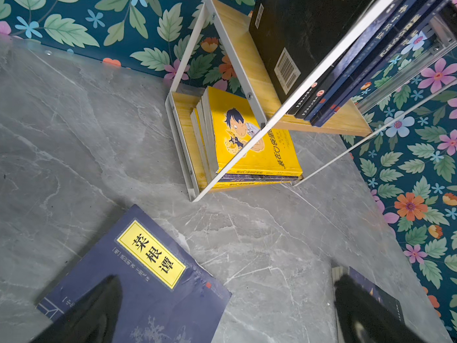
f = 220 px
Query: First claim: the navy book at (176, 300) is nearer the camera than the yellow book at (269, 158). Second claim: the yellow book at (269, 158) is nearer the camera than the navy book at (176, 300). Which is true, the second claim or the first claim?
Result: the first claim
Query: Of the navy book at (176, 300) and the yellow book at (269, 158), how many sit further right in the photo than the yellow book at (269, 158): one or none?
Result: none
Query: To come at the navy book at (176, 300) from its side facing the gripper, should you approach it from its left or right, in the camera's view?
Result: right
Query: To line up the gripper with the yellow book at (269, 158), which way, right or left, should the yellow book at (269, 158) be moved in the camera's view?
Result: left
